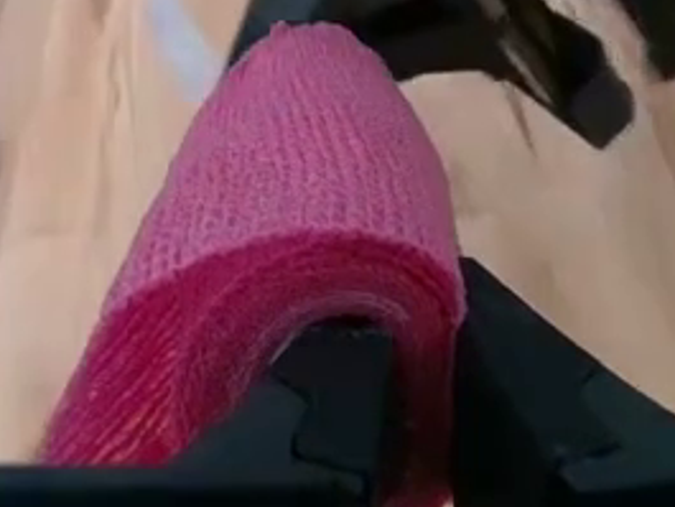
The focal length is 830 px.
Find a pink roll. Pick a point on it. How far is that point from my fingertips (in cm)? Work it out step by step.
Where the fingertips would meet: at (414, 305), depth ~ 11.0 cm
Pink roll: at (294, 238), depth ~ 8.5 cm
Ahead = object depth - fingertip depth = 8.5 - 11.0 = -2.5 cm
Right of the fingertips ~ -1.5 cm
Down from the fingertips ~ -1.1 cm
Total distance = sqrt(ahead**2 + right**2 + down**2) = sqrt((-2.5)**2 + (-1.5)**2 + (-1.1)**2) = 3.1 cm
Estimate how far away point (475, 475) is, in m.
0.081
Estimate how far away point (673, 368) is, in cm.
28.2
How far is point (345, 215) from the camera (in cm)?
8.6
